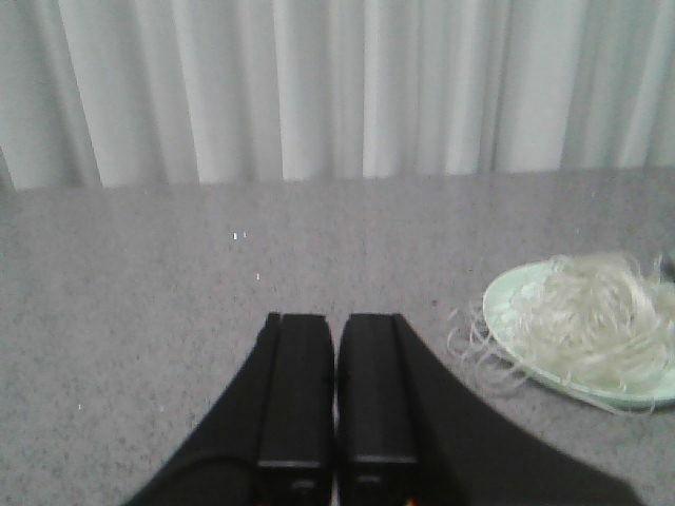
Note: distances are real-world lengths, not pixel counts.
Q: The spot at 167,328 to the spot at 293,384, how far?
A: 439 millimetres.
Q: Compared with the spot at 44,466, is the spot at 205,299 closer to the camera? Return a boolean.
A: False
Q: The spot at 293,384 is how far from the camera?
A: 88 millimetres.
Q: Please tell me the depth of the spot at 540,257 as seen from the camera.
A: 573 millimetres.
